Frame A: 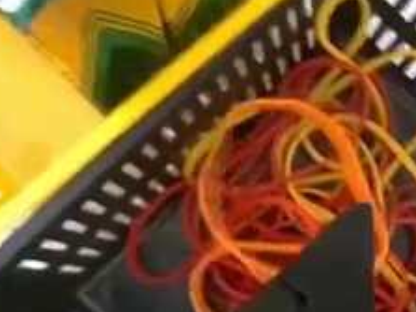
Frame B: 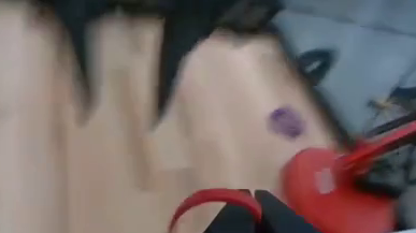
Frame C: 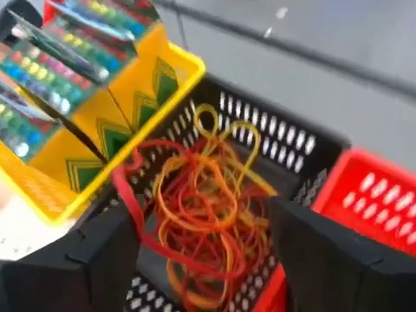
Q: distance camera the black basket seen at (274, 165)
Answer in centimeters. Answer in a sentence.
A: The estimated depth of the black basket seen at (274, 165) from the camera is 22.3 cm.
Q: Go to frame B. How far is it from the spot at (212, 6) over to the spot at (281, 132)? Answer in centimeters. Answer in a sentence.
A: Between the spot at (212, 6) and the spot at (281, 132), the distance is 32.2 cm.
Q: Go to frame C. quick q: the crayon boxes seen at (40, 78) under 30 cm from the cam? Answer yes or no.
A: Yes.
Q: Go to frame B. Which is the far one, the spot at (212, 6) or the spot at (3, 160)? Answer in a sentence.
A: Of the spot at (212, 6) and the spot at (3, 160), the one with the larger depth is the spot at (3, 160).
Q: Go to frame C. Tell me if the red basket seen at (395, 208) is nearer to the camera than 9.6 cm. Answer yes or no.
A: No.
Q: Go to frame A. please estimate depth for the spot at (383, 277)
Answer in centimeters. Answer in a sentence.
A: The spot at (383, 277) appears at a camera distance of 18.9 cm.
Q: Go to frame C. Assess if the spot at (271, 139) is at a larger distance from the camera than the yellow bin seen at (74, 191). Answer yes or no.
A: Yes.
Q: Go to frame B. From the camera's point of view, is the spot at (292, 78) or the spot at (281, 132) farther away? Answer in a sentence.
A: Of the spot at (281, 132) and the spot at (292, 78), the more remote from the camera is the spot at (292, 78).
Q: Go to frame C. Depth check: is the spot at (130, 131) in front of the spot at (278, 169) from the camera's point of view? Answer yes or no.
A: Yes.
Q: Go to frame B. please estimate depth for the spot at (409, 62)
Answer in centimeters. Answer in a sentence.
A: The spot at (409, 62) appears at a camera distance of 304.9 cm.
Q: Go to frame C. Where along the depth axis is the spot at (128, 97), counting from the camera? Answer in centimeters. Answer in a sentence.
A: From the lens, the spot at (128, 97) is about 16.7 cm away.
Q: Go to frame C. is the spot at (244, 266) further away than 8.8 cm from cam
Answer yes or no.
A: Yes.
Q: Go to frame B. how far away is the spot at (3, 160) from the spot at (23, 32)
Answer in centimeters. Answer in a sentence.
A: From the spot at (23, 32) to the spot at (3, 160) it is 20.5 cm.
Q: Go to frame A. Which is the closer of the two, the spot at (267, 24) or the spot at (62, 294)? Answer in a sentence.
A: Comparing how far the spot at (267, 24) and the spot at (62, 294) are from the camera, the nearer is the spot at (267, 24).
